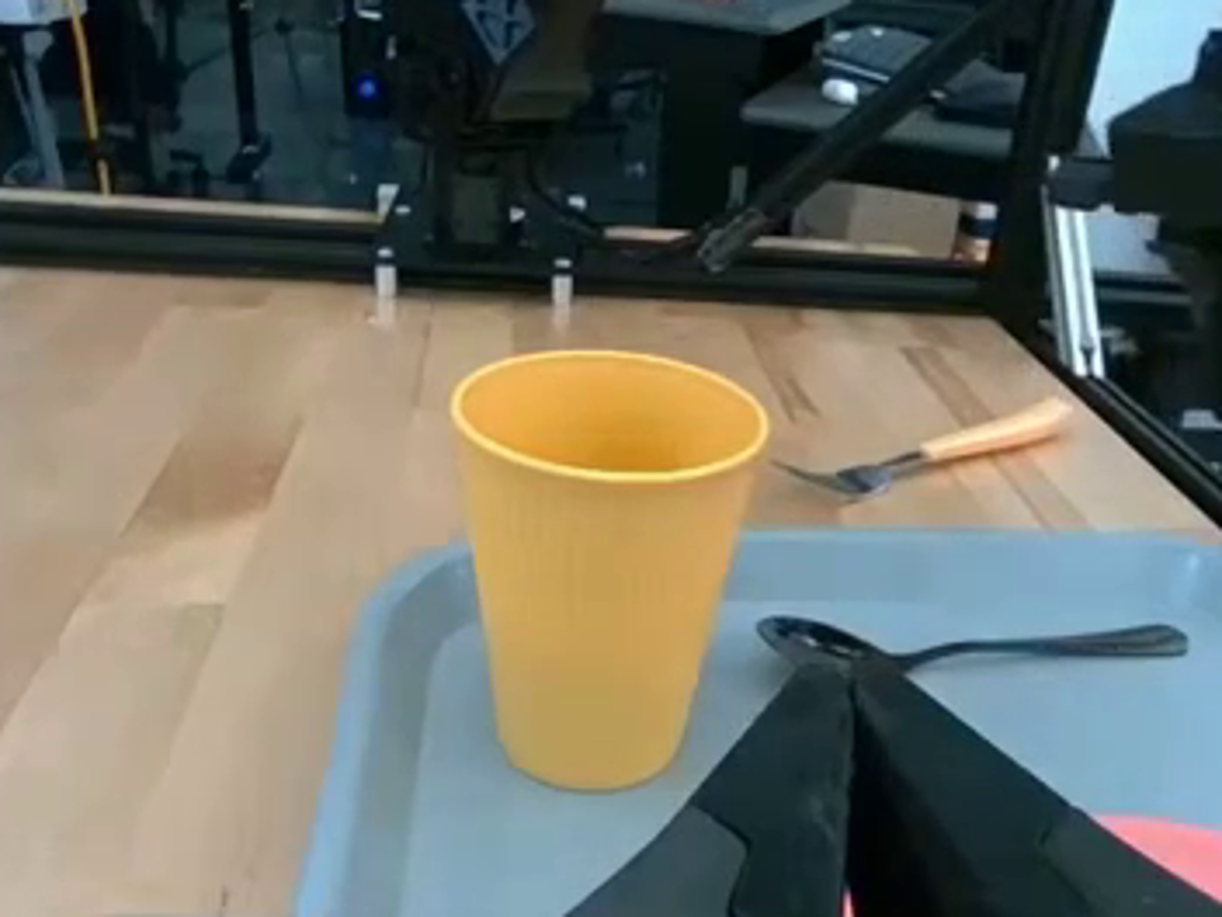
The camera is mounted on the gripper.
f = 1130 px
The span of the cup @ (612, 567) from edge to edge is 65 millimeters.
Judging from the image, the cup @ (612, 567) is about 123 millimeters long.
